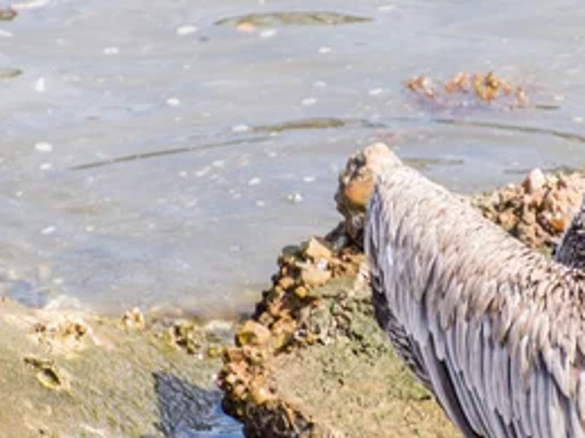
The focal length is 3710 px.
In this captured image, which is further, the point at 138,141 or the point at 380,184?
the point at 138,141

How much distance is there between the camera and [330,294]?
39.2 ft

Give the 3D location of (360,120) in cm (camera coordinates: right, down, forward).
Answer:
(33, -48, 1833)

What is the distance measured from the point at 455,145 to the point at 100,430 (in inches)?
253

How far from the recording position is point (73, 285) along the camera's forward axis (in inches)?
619

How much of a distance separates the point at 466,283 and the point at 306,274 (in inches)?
121

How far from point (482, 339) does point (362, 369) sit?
270cm

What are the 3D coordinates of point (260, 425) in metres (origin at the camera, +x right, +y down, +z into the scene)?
(-0.10, 0.63, 11.27)

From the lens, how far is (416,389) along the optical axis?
444 inches

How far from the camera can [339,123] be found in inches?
722

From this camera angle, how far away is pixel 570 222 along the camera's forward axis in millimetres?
10456

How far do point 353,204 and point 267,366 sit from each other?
76 centimetres

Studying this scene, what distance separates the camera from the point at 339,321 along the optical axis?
11726 mm

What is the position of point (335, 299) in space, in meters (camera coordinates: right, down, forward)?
(0.14, 0.26, 11.88)

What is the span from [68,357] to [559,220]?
5.34 ft

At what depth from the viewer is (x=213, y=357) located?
44.4 feet

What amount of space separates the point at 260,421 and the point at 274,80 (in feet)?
27.3

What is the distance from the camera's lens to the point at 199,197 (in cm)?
1723

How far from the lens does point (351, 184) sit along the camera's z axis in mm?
12010
